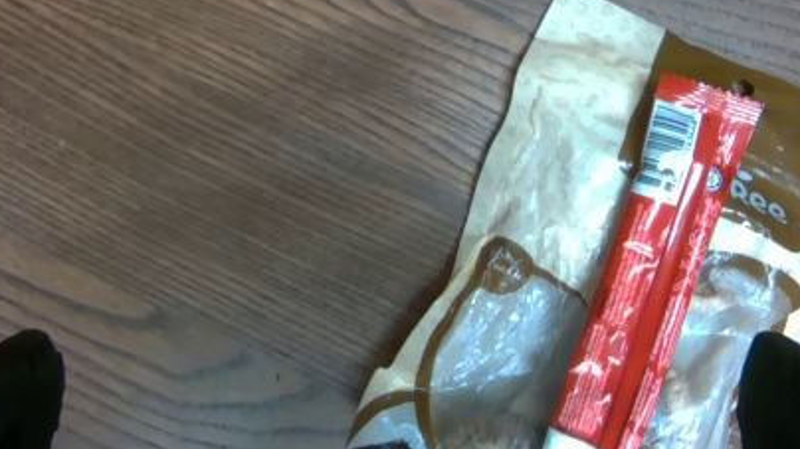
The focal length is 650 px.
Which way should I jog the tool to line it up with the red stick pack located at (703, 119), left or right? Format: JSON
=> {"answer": "right"}
